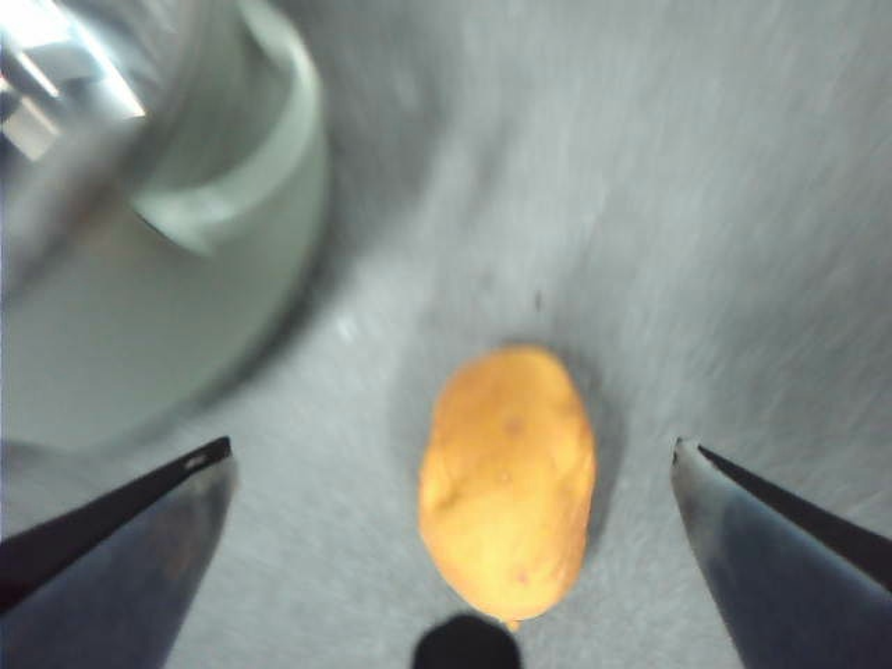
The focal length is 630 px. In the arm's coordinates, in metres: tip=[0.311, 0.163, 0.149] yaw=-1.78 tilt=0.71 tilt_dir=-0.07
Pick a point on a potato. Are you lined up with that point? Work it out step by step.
Potato: at (509, 481)
Where the gripper would land if lowered vertically: (479, 486)
Gap right in the picture ≈ 0.010 m
Gap up in the picture ≈ 0.002 m
Picture right, in the arm's axes = (cos(yaw), sin(yaw)) = (cos(-1.78), sin(-1.78)) = (-0.208, -0.978)
Picture up, in the arm's axes = (-sin(yaw), cos(yaw)) = (0.978, -0.208)
Move = gap right × picture right + gap up × picture up = 0.010 × (-0.208, -0.978) + 0.002 × (0.978, -0.208) = (0.000, -0.010) m
Goal = tip + move = (0.311, 0.163) + (0.000, -0.010) = (0.311, 0.153) m
Length of the move = √(0.000² + (-0.010)²) = 0.010 m
Lined up (within 0.02 m)? 0.010 < 0.02, so yes
